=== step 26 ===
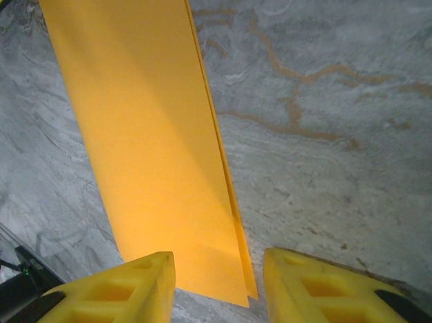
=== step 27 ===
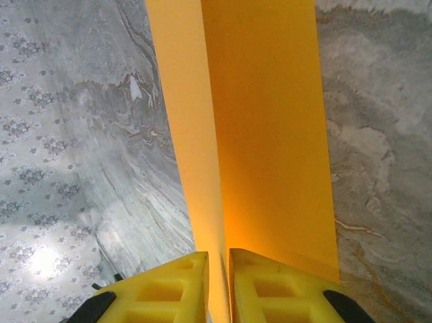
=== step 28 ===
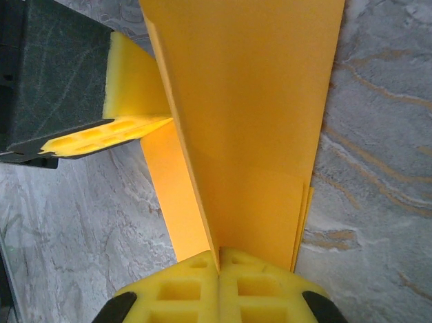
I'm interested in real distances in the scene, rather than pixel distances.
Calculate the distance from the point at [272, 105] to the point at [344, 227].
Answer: The estimated distance from the point at [344, 227] to the point at [272, 105] is 1.7 inches.
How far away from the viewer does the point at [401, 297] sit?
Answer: The camera sees the point at [401, 297] at a depth of 2.5 inches.
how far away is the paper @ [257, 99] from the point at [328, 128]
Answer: As the crow flies, the point at [328, 128] to the paper @ [257, 99] is 0.9 inches.
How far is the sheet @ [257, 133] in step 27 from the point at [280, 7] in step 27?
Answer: Going straight from the sheet @ [257, 133] in step 27 to the point at [280, 7] in step 27 covers 1.4 inches.
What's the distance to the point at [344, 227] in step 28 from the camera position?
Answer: The range from the camera to the point at [344, 227] in step 28 is 3.0 inches.
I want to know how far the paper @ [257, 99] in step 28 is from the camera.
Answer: The paper @ [257, 99] in step 28 lies at roughly 3.4 inches from the camera.
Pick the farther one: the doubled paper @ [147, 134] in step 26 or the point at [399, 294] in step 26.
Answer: Comparing how far the doubled paper @ [147, 134] in step 26 and the point at [399, 294] in step 26 are from the camera, the farther is the doubled paper @ [147, 134] in step 26.
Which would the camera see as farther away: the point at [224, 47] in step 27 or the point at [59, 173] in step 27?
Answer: Of the point at [224, 47] in step 27 and the point at [59, 173] in step 27, the one farther from the camera is the point at [59, 173] in step 27.
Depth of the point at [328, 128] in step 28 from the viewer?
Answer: The distance from the camera to the point at [328, 128] in step 28 is 3.2 inches.
